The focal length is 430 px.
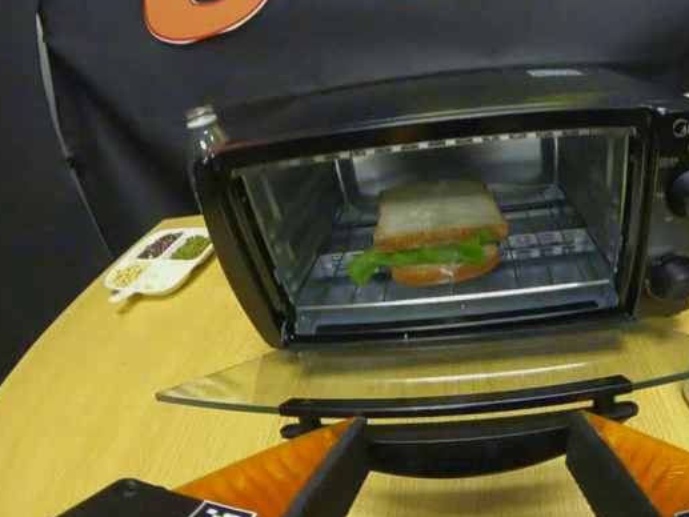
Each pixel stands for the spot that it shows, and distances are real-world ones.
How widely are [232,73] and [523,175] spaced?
0.523 meters

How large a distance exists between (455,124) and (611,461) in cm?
18.5

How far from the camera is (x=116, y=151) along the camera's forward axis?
766mm

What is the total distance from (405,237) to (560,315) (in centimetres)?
12.7

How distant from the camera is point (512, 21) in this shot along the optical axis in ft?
1.675

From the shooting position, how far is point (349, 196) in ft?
1.498

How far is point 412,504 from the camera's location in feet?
0.686

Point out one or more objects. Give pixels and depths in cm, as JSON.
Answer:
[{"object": "sandwich", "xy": [428, 232], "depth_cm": 29.9}]

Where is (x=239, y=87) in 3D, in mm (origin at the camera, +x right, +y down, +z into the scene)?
(-197, -317, 659)

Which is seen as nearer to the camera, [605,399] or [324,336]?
[605,399]

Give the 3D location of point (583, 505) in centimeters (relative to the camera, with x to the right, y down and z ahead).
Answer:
(11.5, 15.8, 16.9)

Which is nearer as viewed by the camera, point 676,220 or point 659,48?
point 676,220

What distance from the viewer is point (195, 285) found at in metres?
0.503

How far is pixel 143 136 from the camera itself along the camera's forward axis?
0.738m

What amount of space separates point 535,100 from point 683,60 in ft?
1.797

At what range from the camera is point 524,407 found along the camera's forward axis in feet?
0.447

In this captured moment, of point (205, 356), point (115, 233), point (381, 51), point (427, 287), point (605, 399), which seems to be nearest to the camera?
point (605, 399)

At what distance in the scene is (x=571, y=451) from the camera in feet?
0.381
